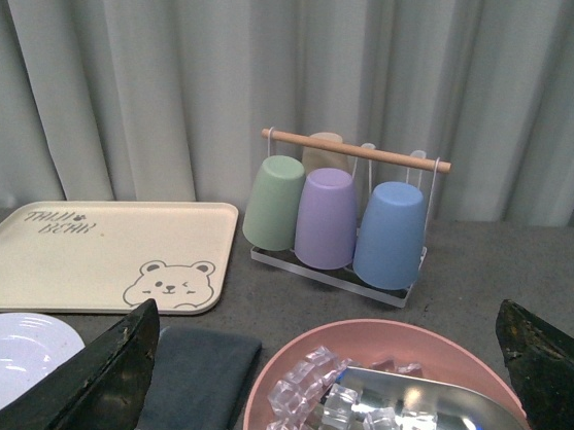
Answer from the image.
Prompt: How far is pixel (407, 290) from where the picture was taken? Roughly is fine. Say it as you would aloud.
Response: fifty-one centimetres

Prompt: Give the depth of pixel (90, 231) relative to the camera. Roughly is fine. Say it as you would aloud.
Response: sixty-seven centimetres

Prompt: Distance of pixel (229, 371) from the lens? Roughly is fine. Say it as you would aloud.
Response: forty-one centimetres

Prompt: Please compare pixel (8, 71) and pixel (357, 251) and say which is nearer to the camera.
Response: pixel (357, 251)

Prompt: From this vantage point, how far off is pixel (28, 303)? Roughly is fine. Say it as you would aloud.
Response: fifty-two centimetres

Prompt: Camera-to-pixel (177, 180) range? Roughly is fine. Say it as you would aloud.
Response: seventy-one centimetres

Prompt: Not the pixel distance, the real one: how far is pixel (407, 290) from pixel (8, 71)? Roughly is fine. Say it as you would aloud.
Response: sixty-five centimetres

